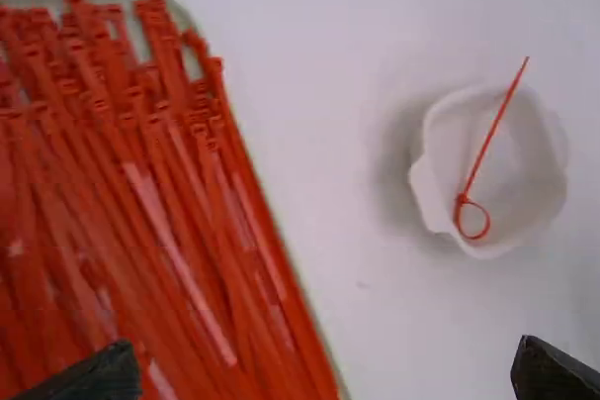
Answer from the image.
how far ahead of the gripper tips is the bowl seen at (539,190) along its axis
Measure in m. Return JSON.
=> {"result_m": 0.310}
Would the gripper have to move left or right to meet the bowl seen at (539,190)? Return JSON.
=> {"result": "right"}
